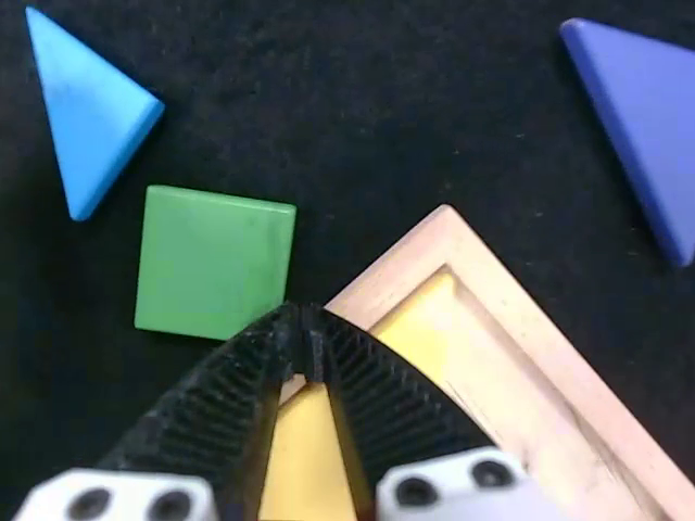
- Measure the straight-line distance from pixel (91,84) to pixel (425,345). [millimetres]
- Roughly 101 millimeters.
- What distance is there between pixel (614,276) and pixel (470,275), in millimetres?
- Somewhere around 39 millimeters.
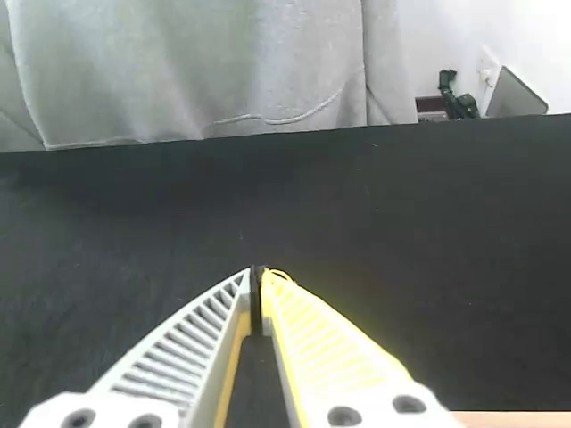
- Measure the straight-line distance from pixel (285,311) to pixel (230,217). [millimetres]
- Roughly 269 millimeters.
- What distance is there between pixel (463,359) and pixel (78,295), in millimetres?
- Somewhere around 282 millimeters.
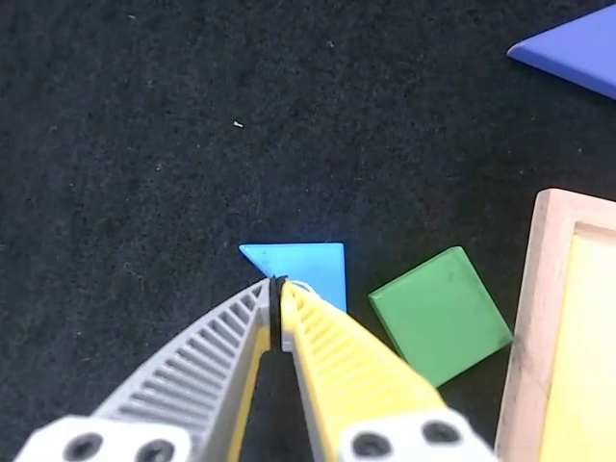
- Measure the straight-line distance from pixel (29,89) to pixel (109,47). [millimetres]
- Roughly 30 millimeters.
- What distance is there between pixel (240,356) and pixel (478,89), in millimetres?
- Somewhere around 128 millimeters.
